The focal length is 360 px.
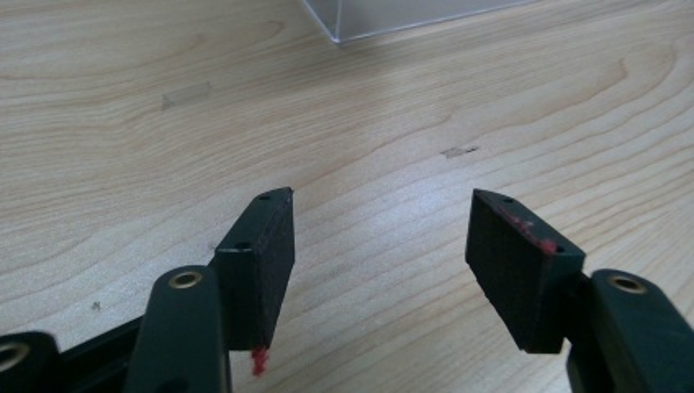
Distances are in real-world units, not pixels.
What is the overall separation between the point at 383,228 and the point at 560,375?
0.077 meters

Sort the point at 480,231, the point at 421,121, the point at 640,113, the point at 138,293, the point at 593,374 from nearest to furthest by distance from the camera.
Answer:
the point at 593,374 → the point at 480,231 → the point at 138,293 → the point at 421,121 → the point at 640,113

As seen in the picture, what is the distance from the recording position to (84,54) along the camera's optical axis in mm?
165

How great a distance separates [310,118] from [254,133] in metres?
0.026

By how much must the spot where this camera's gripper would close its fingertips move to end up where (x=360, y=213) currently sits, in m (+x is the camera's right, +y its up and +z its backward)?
(-0.004, 0.001, -0.026)

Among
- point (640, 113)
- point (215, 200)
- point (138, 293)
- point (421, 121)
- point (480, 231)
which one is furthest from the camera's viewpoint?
point (640, 113)

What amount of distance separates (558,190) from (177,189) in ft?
0.529

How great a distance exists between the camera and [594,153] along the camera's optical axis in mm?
173

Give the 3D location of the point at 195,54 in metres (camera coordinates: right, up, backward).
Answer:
(-0.075, 0.070, -0.174)

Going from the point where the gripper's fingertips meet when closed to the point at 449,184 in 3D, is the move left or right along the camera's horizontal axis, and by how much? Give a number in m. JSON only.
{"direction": "right", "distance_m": 0.034}

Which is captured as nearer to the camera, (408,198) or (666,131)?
(408,198)

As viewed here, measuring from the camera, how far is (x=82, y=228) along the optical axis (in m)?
0.123

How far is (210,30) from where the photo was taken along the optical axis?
0.608 feet

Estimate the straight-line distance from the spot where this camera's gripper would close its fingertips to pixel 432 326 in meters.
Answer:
0.042

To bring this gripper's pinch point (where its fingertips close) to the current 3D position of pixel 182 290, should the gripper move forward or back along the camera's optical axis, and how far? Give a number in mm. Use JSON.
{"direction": "back", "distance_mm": 50}

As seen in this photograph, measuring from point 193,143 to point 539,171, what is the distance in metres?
0.153

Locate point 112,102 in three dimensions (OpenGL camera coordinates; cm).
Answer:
(-10.2, 4.1, -15.3)

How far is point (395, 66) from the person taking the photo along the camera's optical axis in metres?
0.189

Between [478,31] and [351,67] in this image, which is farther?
[478,31]

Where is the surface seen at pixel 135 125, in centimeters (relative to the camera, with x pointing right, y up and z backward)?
(-8.9, 3.0, -14.8)

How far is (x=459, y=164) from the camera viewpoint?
159mm

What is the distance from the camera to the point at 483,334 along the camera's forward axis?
0.397 ft

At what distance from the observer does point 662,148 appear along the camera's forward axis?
0.595ft

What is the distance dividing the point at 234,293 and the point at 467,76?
0.562 ft

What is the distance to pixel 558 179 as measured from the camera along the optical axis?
162 mm

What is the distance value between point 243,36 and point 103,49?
0.215 feet
